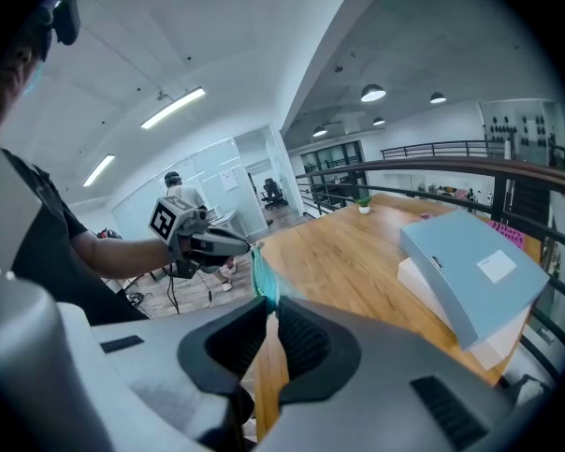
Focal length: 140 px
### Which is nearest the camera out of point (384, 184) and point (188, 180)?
point (188, 180)

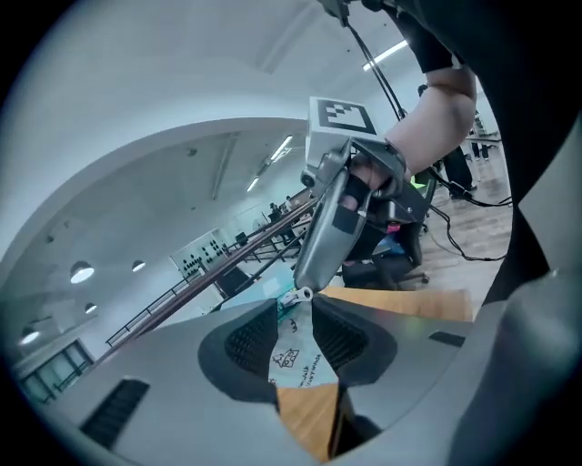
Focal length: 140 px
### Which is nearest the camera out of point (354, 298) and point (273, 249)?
point (354, 298)

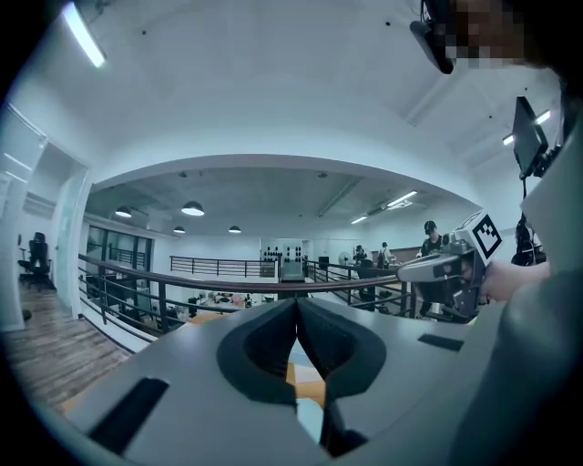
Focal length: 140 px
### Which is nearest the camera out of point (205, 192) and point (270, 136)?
point (270, 136)

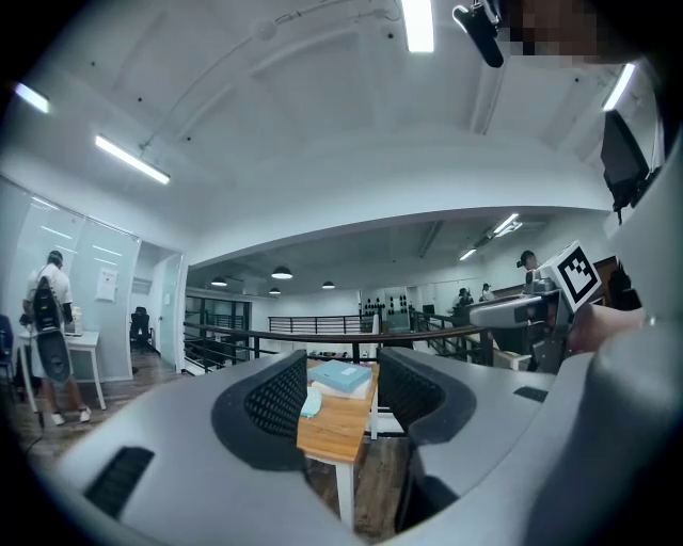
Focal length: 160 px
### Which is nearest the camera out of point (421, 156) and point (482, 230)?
point (421, 156)

